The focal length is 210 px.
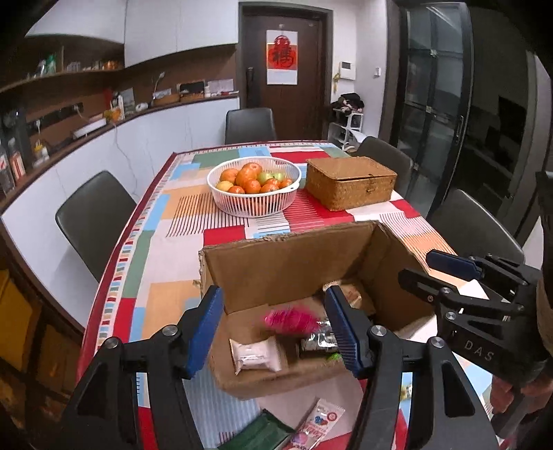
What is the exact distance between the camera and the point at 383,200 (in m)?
0.594

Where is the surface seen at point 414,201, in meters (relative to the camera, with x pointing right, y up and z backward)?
(1.209, 0.287, -1.522)

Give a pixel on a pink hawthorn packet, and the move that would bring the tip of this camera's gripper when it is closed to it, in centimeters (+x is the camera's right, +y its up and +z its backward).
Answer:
(290, 320), offset (2.1, -7.3, -12.4)

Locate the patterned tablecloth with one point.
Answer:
(166,249)

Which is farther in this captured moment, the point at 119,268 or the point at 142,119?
the point at 142,119

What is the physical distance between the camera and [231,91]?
1.649 meters

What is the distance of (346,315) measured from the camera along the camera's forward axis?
88 millimetres

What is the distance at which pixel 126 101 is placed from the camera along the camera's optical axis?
144.1 centimetres

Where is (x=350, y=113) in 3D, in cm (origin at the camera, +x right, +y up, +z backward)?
(76.0, 120.5, -175.5)

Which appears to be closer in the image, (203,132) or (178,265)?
(178,265)

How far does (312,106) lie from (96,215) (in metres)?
2.344

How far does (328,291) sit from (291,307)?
0.740 ft

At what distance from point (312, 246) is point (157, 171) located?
6.516ft

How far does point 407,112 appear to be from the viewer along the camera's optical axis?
1.329m

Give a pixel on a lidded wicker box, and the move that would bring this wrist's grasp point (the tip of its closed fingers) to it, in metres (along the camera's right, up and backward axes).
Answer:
[350,181], offset (0.194, 0.170, -0.370)

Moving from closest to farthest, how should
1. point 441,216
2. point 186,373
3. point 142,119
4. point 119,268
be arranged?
point 186,373
point 119,268
point 441,216
point 142,119

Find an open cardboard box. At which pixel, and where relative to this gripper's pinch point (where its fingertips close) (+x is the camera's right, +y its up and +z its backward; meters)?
(287, 263), offset (0.016, 0.000, -0.135)

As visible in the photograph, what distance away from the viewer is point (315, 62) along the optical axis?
5.697 ft

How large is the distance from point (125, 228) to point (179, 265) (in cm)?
26.2

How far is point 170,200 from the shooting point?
0.600m

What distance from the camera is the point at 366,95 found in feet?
5.436
